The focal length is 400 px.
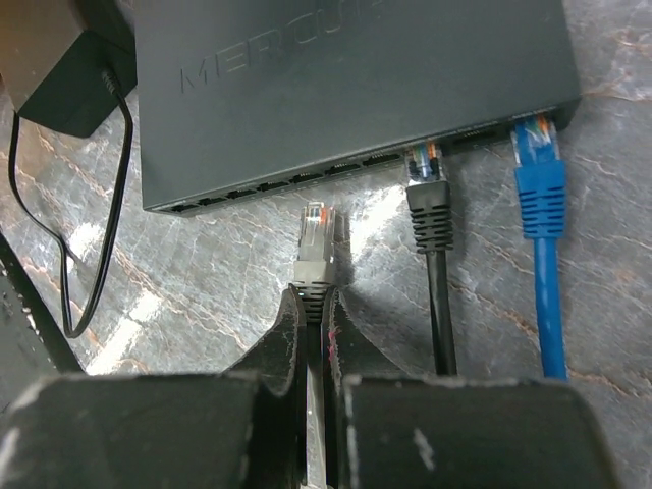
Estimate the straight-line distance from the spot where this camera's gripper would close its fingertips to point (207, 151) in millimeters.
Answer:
71

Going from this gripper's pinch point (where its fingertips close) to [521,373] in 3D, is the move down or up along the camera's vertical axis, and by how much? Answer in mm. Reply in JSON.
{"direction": "down", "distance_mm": 20}

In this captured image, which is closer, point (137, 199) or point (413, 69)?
point (413, 69)

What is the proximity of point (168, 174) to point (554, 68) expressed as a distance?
137 mm

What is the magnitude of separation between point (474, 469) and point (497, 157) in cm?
12.4

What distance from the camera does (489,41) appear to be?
0.114 meters

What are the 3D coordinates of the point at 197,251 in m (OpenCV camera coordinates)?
(-0.058, 0.002, 0.182)

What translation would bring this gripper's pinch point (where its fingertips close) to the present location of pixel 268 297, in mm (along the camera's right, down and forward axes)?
(-21, 1, 16)

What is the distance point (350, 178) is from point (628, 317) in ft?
0.328

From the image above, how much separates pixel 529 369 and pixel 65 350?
0.224 m

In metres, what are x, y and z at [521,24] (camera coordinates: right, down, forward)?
(0.056, -0.062, 0.111)

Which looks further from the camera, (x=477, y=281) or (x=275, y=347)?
(x=477, y=281)

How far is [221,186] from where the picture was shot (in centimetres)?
14.9

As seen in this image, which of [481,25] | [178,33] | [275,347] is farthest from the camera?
[178,33]

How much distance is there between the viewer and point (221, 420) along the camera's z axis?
32 millimetres

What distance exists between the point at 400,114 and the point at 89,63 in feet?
0.505

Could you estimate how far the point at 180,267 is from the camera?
18.6 centimetres

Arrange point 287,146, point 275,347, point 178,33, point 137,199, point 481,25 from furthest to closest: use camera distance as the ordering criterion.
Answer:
1. point 137,199
2. point 178,33
3. point 287,146
4. point 481,25
5. point 275,347

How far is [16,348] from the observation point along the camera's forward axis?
0.751 ft

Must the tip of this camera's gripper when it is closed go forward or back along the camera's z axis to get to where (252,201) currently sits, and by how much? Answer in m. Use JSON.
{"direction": "forward", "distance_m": 0.023}

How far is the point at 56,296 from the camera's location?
221 millimetres

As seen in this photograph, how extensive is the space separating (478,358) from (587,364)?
0.102 feet

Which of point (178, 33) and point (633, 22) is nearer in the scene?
point (633, 22)

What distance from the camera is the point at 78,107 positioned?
0.200 meters

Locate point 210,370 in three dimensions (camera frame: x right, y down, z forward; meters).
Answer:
(-0.050, 0.055, 0.174)

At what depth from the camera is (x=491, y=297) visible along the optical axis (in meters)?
0.131

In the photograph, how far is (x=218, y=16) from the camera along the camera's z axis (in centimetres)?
15.6
